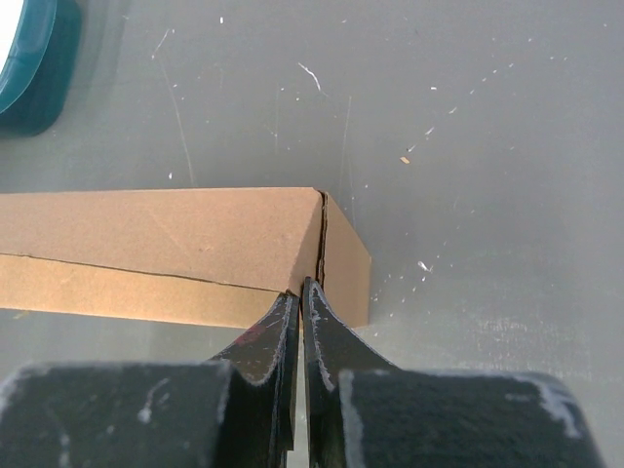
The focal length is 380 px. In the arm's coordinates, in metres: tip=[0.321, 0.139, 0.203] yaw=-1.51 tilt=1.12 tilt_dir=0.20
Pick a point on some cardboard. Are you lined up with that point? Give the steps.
Cardboard: pixel (205, 255)
Where the gripper would land if lowered vertically: (357, 307)
Gap right in the picture ~ -0.046 m
Gap up in the picture ~ 0.015 m
Picture right, in the arm's axes = (cos(yaw), sin(yaw)) = (cos(-1.51), sin(-1.51)) = (0.061, -0.998)
Picture up, in the arm's axes = (-sin(yaw), cos(yaw)) = (0.998, 0.061)
Move = gap right * picture right + gap up * picture up = -0.046 * (0.061, -0.998) + 0.015 * (0.998, 0.061) = (0.012, 0.047) m
Goal = tip + move = (0.321, 0.139) + (0.012, 0.047) = (0.333, 0.186) m
Distance to move = sqrt(0.012**2 + 0.047**2) = 0.049 m
Lined up (within 0.02 m)? 0.049 >= 0.02, so no
